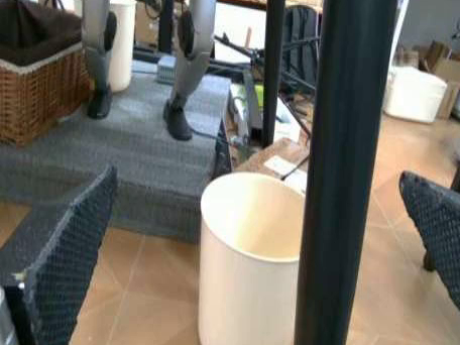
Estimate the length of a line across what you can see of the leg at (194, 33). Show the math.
Physical size ~ 10.5 cm
Edge pixels: (177, 31), (212, 36)
Size in the image = sqrt((212 - 177)**2 + (36 - 31)**2) = 35 px
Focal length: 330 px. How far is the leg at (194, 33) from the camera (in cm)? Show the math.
Distance from the camera = focal length * physical size / size in the image = 330 * 10.5 / 35 = 99.0 cm
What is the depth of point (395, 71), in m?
2.063
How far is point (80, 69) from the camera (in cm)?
115.1
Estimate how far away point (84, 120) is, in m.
1.123
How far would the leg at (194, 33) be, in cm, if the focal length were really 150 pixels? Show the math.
Distance from the camera = focal length * physical size / size in the image = 150 * 10.5 / 35 = 45.0 cm
